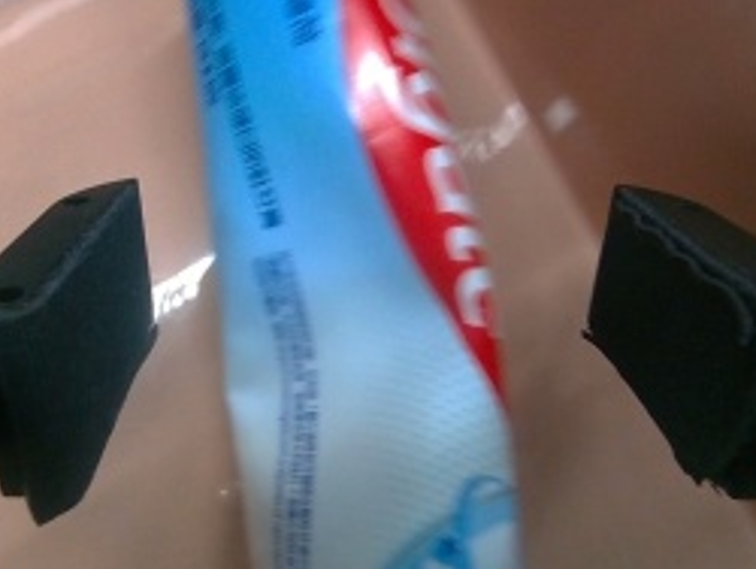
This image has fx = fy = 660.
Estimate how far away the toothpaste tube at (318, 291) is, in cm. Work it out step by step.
Real span ≈ 4.2 cm
Endpoints: (223, 303), (484, 272)
Span in the image = √((484 − 223)² + (303 − 272)²) = 263 px
Depth = focal length × real span / span in the image = 660 × 4.2 / 263 = 10.5 cm
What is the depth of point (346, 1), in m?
0.096
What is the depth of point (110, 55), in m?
0.137
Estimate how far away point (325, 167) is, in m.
0.101
